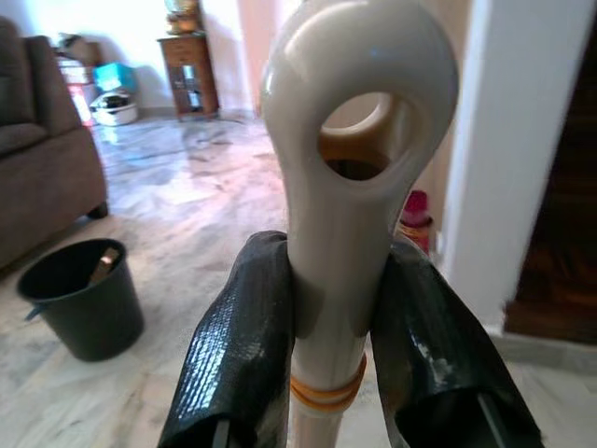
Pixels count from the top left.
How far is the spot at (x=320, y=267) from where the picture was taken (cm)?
Approximately 7.2 cm
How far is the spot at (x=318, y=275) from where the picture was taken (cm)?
Approximately 7.4 cm
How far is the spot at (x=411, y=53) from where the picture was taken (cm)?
Approximately 7.7 cm
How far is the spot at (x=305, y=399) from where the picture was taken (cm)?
Approximately 10.6 cm
